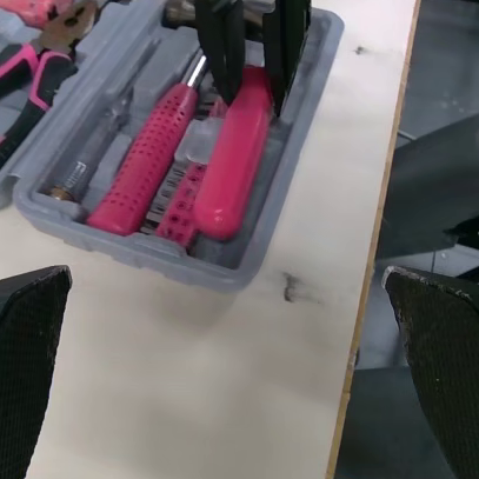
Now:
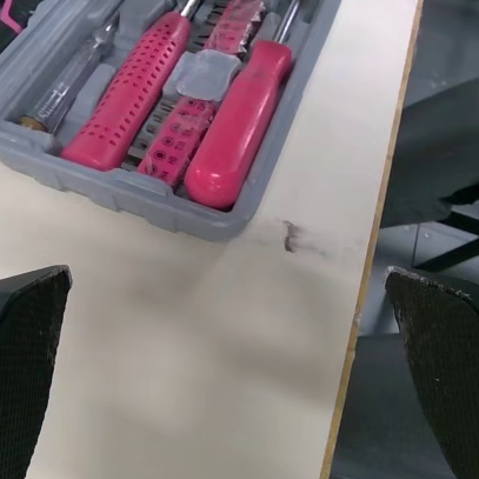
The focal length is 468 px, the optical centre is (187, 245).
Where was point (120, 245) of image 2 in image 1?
[139, 300]
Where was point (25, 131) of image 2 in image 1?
[55, 201]
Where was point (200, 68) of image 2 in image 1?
[206, 135]
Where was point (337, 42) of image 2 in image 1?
[331, 101]
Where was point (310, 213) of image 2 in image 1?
[308, 264]
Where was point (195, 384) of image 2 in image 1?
[208, 425]
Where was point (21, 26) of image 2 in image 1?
[48, 104]
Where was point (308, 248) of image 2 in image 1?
[306, 298]
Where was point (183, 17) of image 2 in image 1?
[189, 87]
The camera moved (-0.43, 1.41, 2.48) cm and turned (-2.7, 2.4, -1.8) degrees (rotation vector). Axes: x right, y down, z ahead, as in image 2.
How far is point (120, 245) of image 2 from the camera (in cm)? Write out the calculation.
Same point in image 1: (139, 300)
Lens distortion: small
Corrected for the turn = (139, 300) rotated by (2.7, -2.4, 1.8) degrees = (118, 276)
Parallax in y = 276 - 245 = 31 px
Pixels from centre = 276 - 245 = 31 px
Depth = (focal length · move down - pixels from centre · move ahead) / parallax = (468 · 1.41 - 31 · 2.48) / 31 = (659.88 - 76.88) / 31 = 583 / 31 = 18.8 cm
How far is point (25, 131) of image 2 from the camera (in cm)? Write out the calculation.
Same point in image 1: (55, 201)
Lens distortion: small
Corrected for the turn = (55, 201) rotated by (2.7, -2.4, 1.8) degrees = (35, 173)
Parallax in y = 173 - 131 = 42 px
Pixels from centre = 173 - 245 = -72 px
Depth = (focal length · move down - pixels from centre · move ahead) / parallax = (468 · 1.41 - (-72) · 2.48) / 42 = (659.88 - (-178.56)) / 42 = 838.44 / 42 = 20.0 cm
